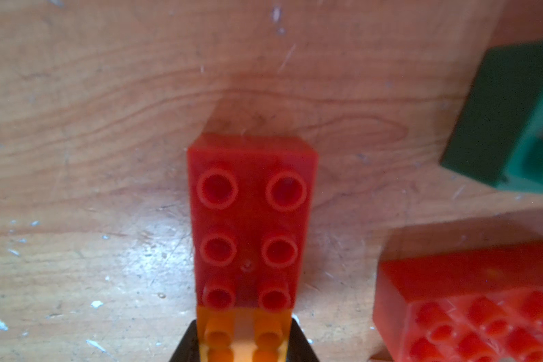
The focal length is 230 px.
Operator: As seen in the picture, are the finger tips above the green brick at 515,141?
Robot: No.
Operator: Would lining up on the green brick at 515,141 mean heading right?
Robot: Yes.
